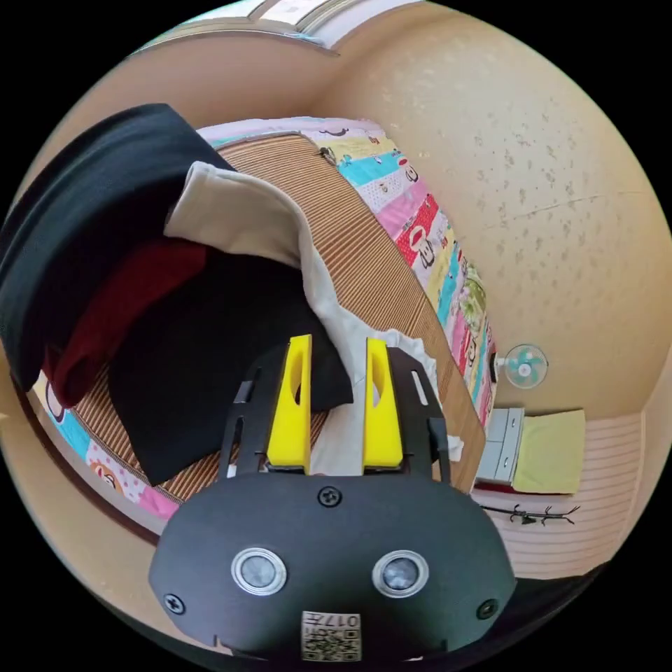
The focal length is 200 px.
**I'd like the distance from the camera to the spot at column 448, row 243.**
90.8cm

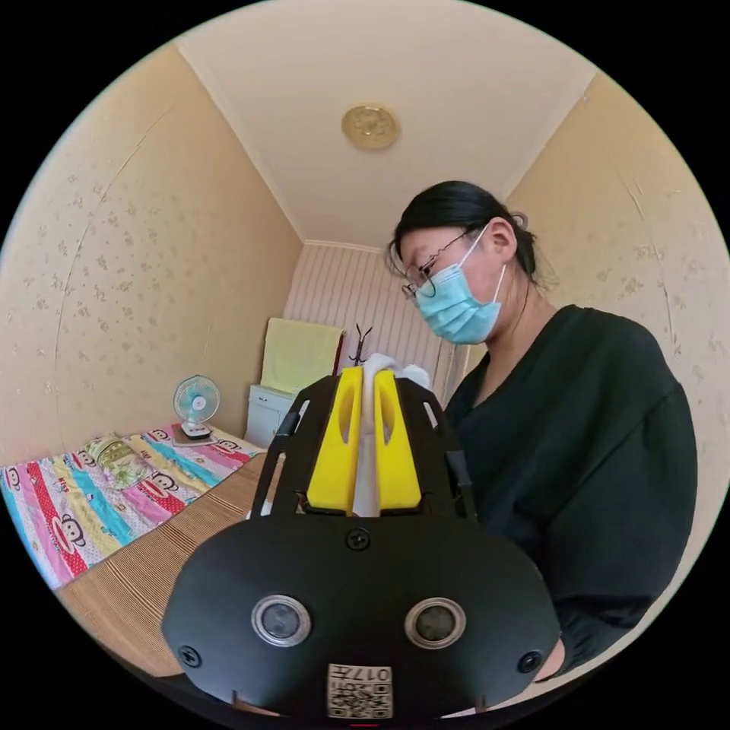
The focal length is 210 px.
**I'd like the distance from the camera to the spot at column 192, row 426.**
123.4cm

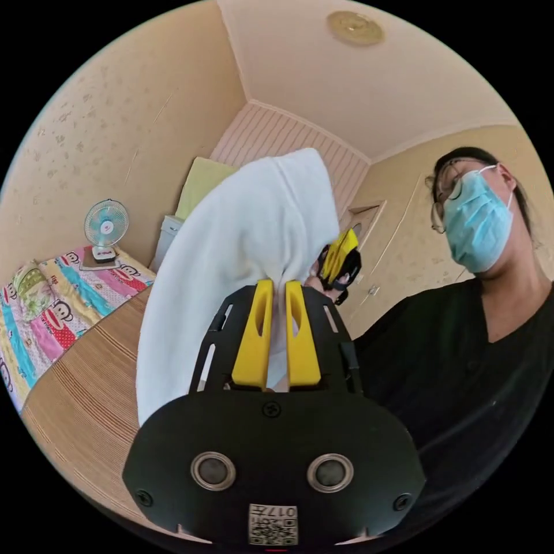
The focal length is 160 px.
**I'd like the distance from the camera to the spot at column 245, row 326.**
8.4cm

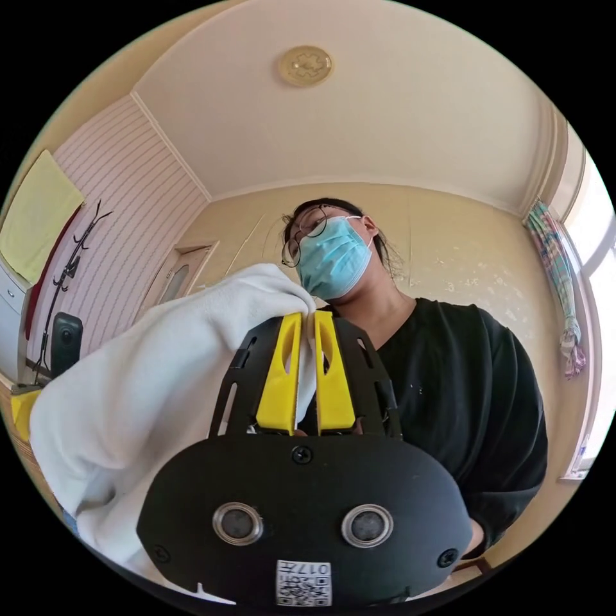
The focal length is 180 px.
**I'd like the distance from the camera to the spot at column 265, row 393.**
7.1cm

